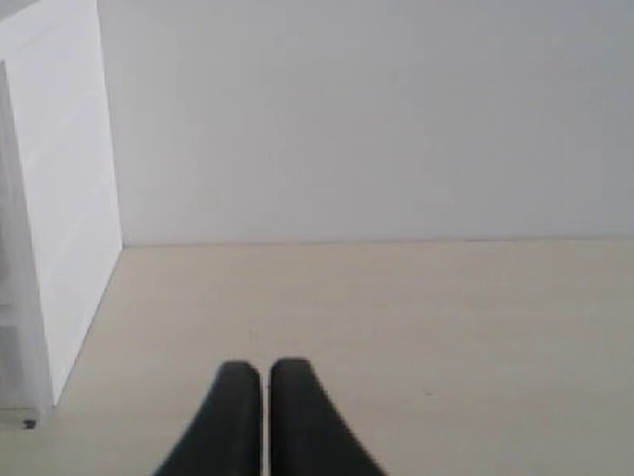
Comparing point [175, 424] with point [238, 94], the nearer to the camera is point [175, 424].
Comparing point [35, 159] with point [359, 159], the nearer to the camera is point [35, 159].
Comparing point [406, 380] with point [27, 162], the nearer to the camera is point [27, 162].
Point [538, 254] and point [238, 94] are 0.29 meters apart.
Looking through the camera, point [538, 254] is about 0.68 meters away.
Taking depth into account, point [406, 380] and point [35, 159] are 0.27 meters apart.
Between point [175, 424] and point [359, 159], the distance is 0.29 meters.
